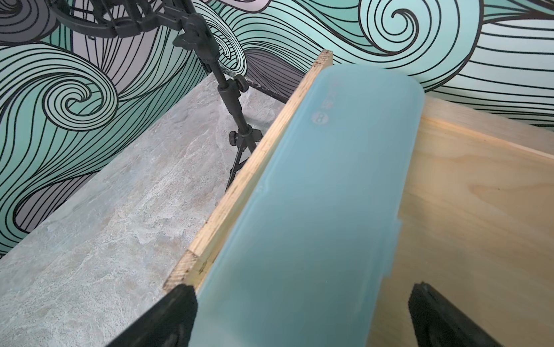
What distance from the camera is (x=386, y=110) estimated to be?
0.150m

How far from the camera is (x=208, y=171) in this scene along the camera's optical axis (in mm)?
411

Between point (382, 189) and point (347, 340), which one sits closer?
point (347, 340)

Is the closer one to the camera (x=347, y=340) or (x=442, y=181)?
(x=347, y=340)

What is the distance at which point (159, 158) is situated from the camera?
44.6cm

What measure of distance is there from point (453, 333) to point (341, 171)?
3.37 inches

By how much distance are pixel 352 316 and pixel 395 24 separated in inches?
11.27

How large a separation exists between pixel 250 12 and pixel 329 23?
14.8cm

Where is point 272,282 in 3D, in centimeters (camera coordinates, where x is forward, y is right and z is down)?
(11.4, -0.2, 5.0)

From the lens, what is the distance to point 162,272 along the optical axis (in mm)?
348

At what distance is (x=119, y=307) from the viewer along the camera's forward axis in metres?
0.340

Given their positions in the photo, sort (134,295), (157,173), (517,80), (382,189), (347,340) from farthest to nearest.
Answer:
(157,173) > (134,295) > (517,80) > (382,189) > (347,340)

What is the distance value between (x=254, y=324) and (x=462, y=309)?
10.7cm

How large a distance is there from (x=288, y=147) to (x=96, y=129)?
48.3 centimetres

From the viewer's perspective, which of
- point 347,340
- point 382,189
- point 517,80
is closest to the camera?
point 347,340

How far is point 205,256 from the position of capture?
0.416 feet

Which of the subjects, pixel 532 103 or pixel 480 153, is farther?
pixel 532 103

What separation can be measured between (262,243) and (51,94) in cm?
48.9

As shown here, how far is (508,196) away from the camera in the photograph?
127mm

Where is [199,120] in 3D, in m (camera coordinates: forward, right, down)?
(0.471, -0.154, -0.100)

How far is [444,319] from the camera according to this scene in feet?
0.239

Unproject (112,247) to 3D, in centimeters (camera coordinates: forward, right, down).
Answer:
(38.2, -25.7, 10.8)

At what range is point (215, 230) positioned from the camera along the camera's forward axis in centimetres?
13.0
